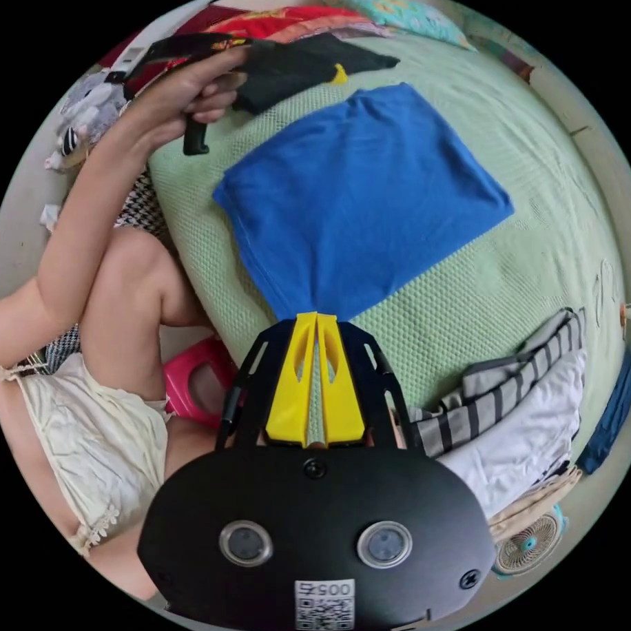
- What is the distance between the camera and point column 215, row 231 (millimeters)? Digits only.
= 202
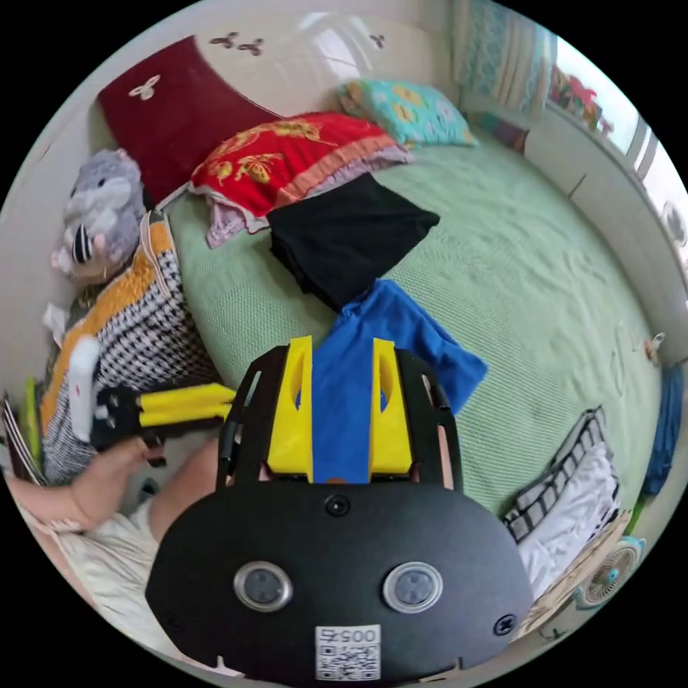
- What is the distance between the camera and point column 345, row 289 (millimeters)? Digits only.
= 321
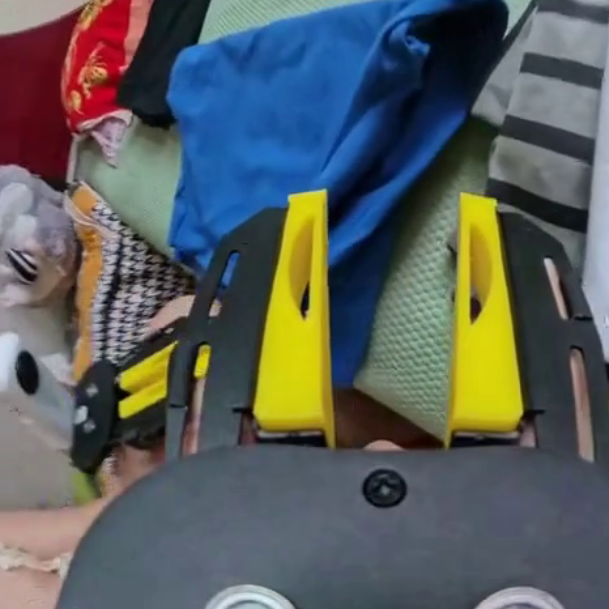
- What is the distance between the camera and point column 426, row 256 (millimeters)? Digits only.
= 227
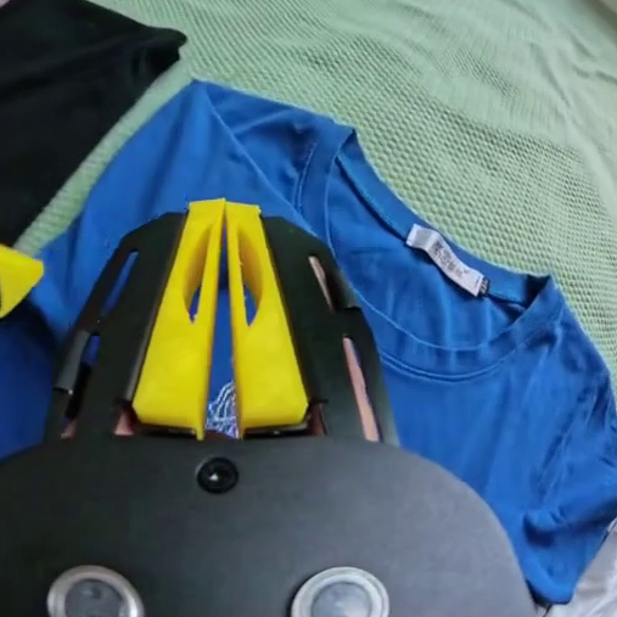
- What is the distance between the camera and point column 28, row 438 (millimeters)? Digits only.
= 148
